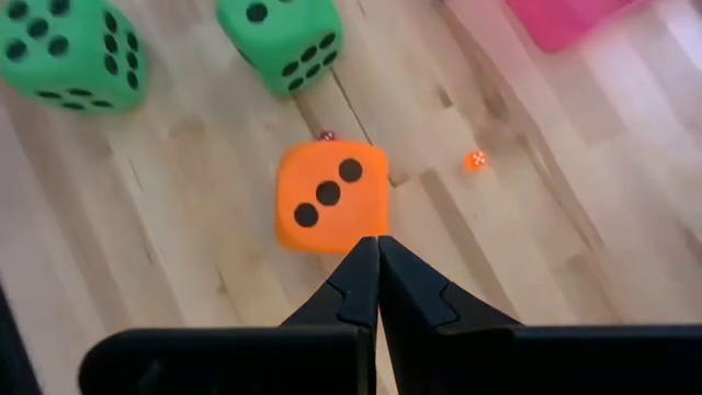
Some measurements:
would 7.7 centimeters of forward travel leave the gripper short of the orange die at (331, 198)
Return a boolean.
true

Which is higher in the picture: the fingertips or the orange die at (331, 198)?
The orange die at (331, 198) is higher in the picture.

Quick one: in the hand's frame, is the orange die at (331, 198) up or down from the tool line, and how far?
The gripper should go 3.2 centimeters down.

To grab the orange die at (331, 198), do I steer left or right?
Left, that's it.

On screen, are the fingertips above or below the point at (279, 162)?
In the picture, the fingertips are below the point at (279, 162).

